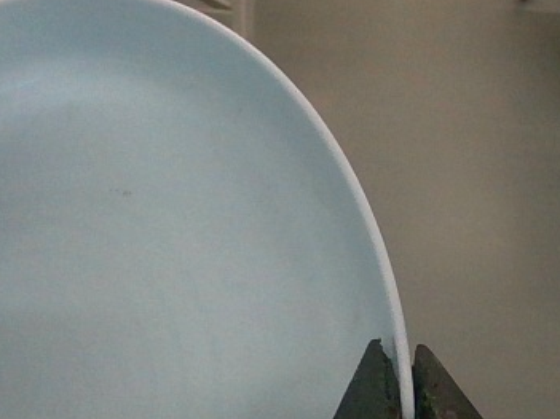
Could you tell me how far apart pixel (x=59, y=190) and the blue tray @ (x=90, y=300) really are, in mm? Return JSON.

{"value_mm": 28}

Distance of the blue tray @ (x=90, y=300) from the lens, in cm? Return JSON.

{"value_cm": 13.6}

